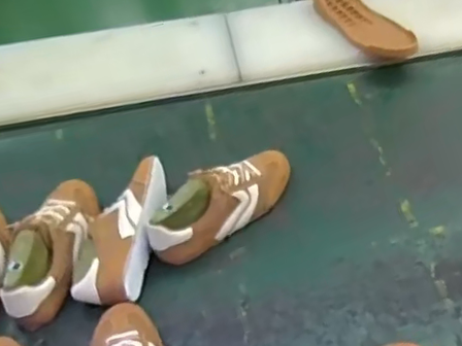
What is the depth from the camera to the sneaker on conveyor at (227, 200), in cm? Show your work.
Edges: (149, 243), (286, 156)
Actual size across the line of sight ≈ 24.3 cm
Size in pixels = sqrt((286 - 149)^2 + (243 - 156)^2) = 162 px
Focal length ≈ 590 px
Distance from the camera = focal length * actual size / size in pixels = 590 * 24.3 / 162 = 88.5 cm
